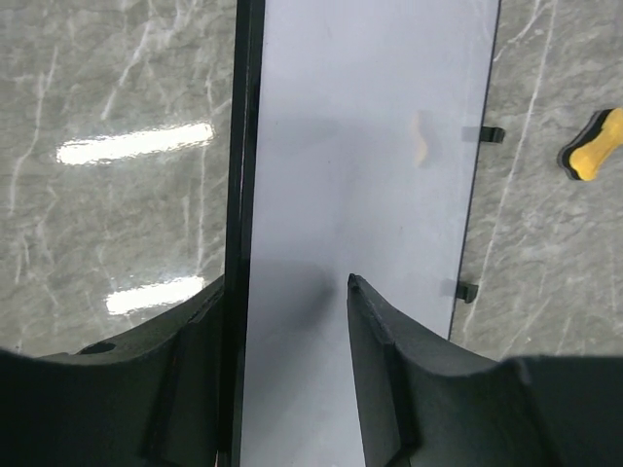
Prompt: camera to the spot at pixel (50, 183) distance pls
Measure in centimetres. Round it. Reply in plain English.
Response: Maybe 29 cm.

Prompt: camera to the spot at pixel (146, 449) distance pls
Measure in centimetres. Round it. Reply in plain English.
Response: Maybe 7 cm.

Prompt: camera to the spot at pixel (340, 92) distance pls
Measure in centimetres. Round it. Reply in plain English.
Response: Maybe 16 cm.

